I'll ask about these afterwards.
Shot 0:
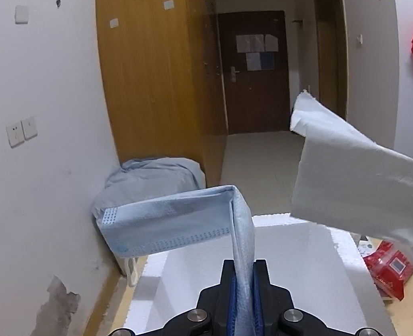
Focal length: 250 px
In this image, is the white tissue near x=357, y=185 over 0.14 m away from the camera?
no
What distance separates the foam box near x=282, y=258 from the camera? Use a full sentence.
Measured from the camera, the foam box near x=282, y=258 is 0.22 m away.
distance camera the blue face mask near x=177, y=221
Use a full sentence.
The camera's distance to the blue face mask near x=177, y=221 comes out to 0.15 m.
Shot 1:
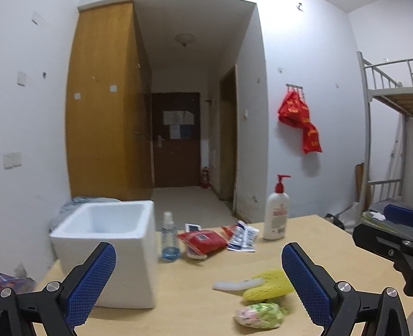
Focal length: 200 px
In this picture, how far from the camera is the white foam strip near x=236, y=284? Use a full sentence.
The white foam strip near x=236, y=284 appears at a camera distance of 0.35 m.
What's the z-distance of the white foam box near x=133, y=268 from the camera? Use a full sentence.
Measured from the camera, the white foam box near x=133, y=268 is 0.27 m away.
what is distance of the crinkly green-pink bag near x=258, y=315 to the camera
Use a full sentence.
The crinkly green-pink bag near x=258, y=315 sits 0.26 m from the camera.
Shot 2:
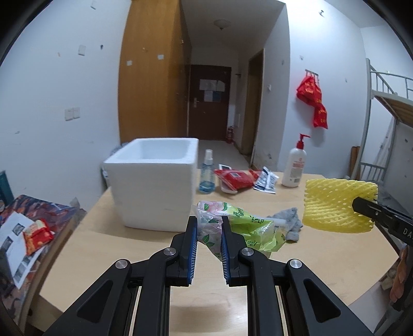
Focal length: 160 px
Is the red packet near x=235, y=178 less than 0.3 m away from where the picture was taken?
no
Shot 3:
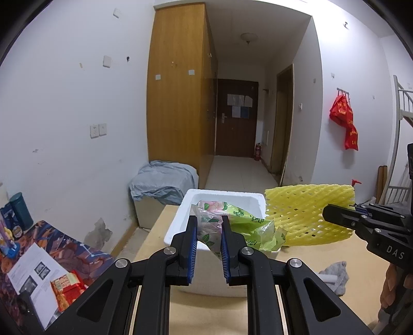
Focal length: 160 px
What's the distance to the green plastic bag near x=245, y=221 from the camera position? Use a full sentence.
From where the picture was taken, the green plastic bag near x=245, y=221 is about 0.13 m away.
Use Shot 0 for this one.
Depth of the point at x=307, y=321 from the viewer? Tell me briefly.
The depth of the point at x=307, y=321 is 0.06 m.
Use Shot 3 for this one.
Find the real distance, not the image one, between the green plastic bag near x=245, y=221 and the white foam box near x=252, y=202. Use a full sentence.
In the real scene, the green plastic bag near x=245, y=221 and the white foam box near x=252, y=202 are separated by 0.23 m, point to point.
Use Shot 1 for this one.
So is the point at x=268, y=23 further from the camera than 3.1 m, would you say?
no
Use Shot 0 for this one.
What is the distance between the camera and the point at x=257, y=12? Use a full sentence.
The range from the camera to the point at x=257, y=12 is 3.27 m.
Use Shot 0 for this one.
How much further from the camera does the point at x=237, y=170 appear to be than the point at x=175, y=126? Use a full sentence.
Taking the point at x=175, y=126 as the reference, the point at x=237, y=170 is farther away by 1.15 m.
